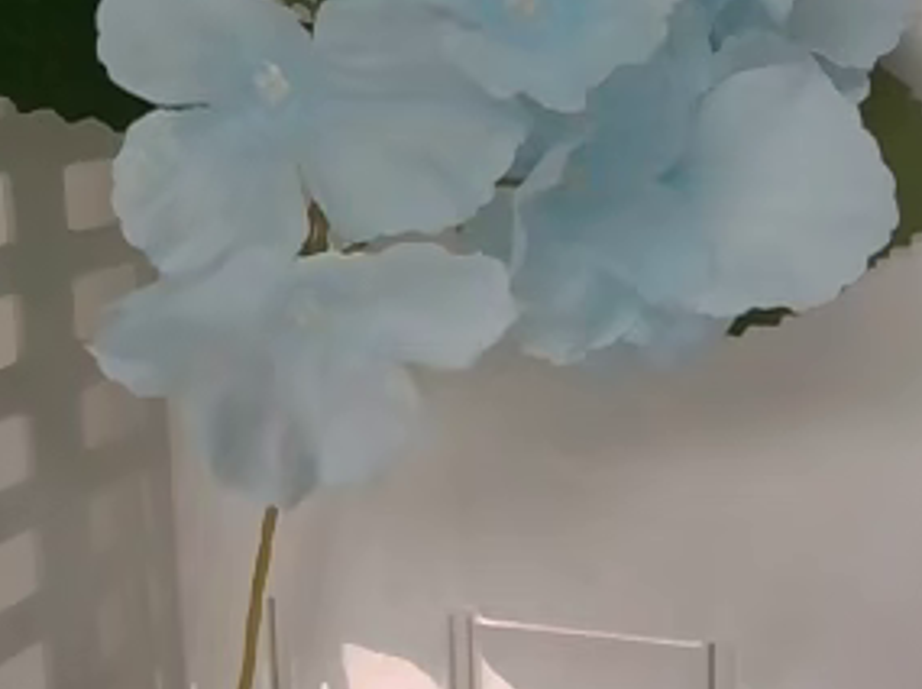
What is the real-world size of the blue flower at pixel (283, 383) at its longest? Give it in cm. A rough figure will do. 5 cm.
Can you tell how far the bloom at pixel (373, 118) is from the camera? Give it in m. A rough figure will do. 0.18 m.
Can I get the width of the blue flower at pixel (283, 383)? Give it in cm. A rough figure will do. 4 cm.
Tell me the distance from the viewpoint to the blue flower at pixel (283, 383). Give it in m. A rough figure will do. 0.20 m.
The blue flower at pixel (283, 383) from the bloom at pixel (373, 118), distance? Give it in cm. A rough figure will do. 4 cm.
